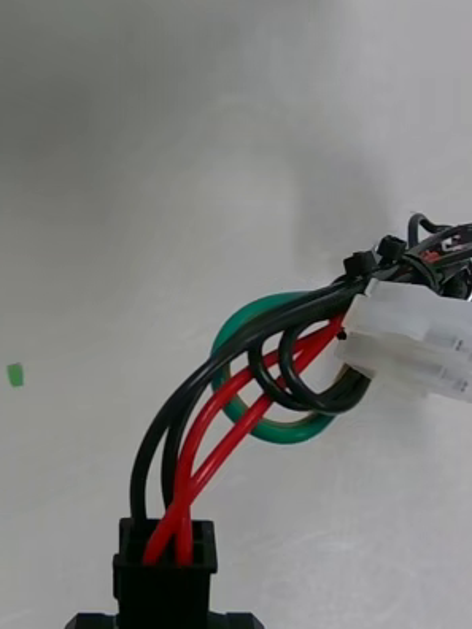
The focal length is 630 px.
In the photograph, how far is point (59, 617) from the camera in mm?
218

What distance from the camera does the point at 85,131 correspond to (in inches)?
8.36

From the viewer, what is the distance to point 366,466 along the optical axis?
0.752 feet

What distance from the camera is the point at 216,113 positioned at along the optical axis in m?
0.22

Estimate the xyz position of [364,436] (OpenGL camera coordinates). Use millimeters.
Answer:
(46, -44, -229)

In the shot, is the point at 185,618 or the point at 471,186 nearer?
the point at 185,618

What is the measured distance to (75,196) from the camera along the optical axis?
21.3 cm

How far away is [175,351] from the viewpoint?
220 mm

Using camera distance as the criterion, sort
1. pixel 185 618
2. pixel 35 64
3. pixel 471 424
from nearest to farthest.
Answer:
1. pixel 185 618
2. pixel 35 64
3. pixel 471 424

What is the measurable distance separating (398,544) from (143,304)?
0.417 feet

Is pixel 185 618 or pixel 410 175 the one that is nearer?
pixel 185 618

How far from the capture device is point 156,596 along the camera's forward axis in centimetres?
9.0

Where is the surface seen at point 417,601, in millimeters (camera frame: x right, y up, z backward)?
(66, -106, -233)

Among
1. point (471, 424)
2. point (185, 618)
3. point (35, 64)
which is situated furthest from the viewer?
point (471, 424)

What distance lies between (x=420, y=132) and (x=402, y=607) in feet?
0.56

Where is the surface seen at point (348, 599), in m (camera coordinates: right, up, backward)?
(0.041, -0.105, -0.231)

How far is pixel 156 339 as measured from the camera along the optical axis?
0.22m

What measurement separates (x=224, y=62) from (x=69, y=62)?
0.05m

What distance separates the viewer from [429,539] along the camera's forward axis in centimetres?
23.3

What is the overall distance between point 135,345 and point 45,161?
0.233 feet
